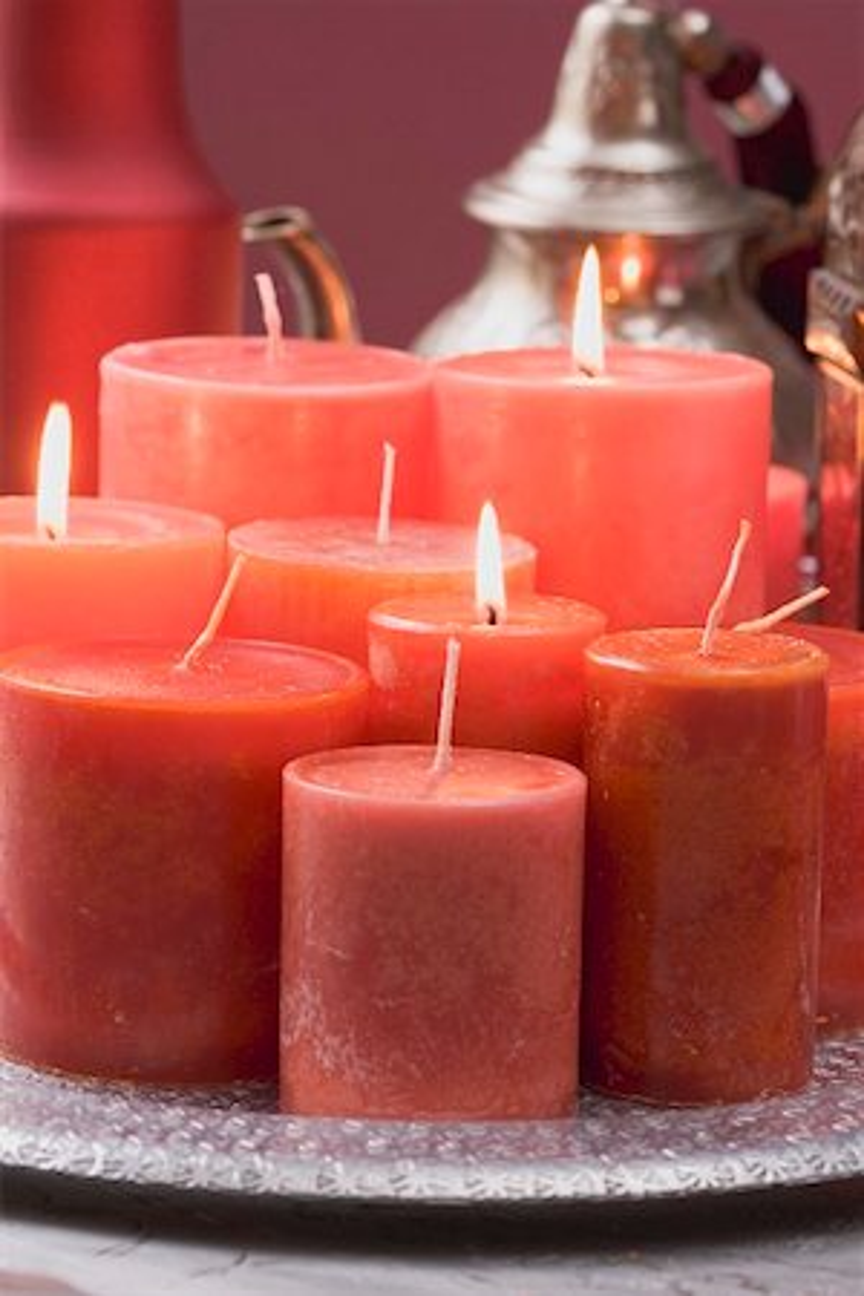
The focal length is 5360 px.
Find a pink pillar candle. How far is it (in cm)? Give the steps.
Location: (430, 934)
Edge pixels: (427, 1116), (433, 750)
Size in pixels = √((433 - 427)² + (1116 - 750)²) = 366 px
Physical size ≈ 8.2 cm
Distance = focal length · physical size / size in pixels = 5360 · 8.2 / 366 = 120.1 cm
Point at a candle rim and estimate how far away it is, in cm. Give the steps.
Location: (612, 375)
Edge pixels: (433, 367), (770, 370)
Size in pixels = √((770 - 433)² + (370 - 367)²) = 337 px
Physical size ≈ 8.5 cm
Distance = focal length · physical size / size in pixels = 5360 · 8.5 / 337 = 135.2 cm
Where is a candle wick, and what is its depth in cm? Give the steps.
Location: (724, 591)
Edge pixels: (704, 655), (747, 522)
Size in pixels = √((747 - 704)² + (655 - 522)²) = 140 px
Physical size ≈ 3.2 cm
Distance = focal length · physical size / size in pixels = 5360 · 3.2 / 140 = 122.5 cm
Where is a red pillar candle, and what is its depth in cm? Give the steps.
Location: (704, 865)
Edge pixels: (698, 635), (698, 1101)
Size in pixels = 1101 - 635 = 466 px
Physical size ≈ 10.7 cm
Distance = focal length · physical size / size in pixels = 5360 · 10.7 / 466 = 123.1 cm
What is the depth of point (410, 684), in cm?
124.6
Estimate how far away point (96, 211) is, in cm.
154.3
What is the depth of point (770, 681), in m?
1.218
